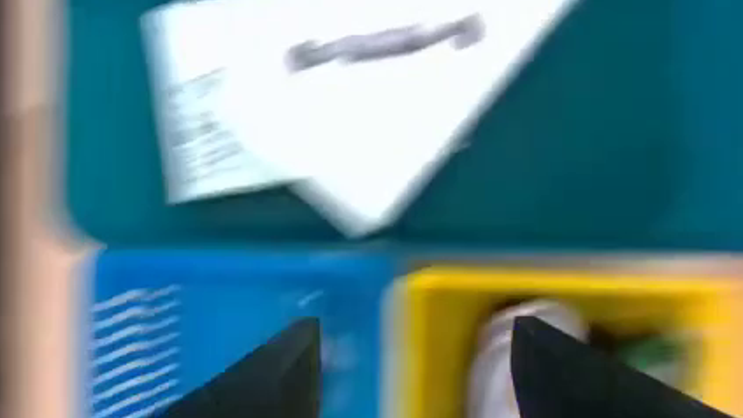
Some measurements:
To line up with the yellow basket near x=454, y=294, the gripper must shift right.
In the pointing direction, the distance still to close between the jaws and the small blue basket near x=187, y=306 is 13.4 cm.
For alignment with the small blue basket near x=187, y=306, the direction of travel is left.
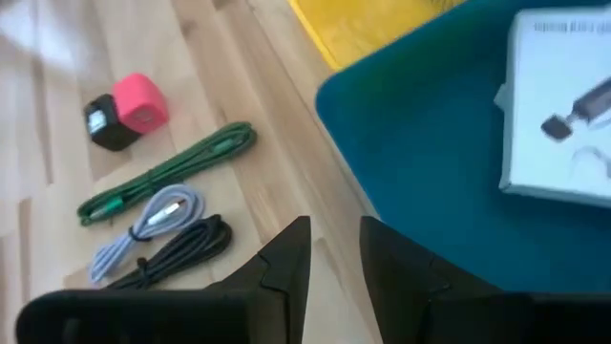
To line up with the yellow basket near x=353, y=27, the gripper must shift right.
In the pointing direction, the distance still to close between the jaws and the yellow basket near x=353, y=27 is 20.2 cm.
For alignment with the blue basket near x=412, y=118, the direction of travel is right.
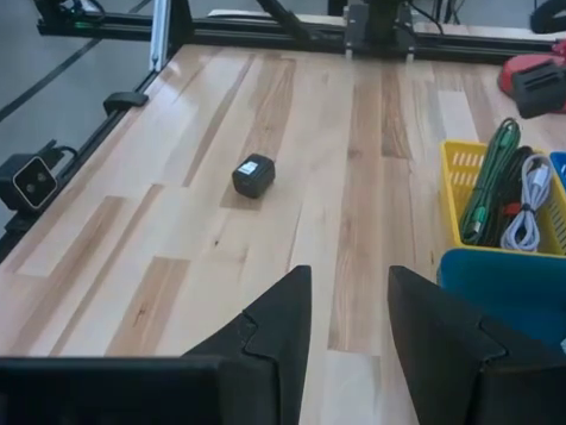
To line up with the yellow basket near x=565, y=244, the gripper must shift right.
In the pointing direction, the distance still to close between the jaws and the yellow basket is 21.7 cm.
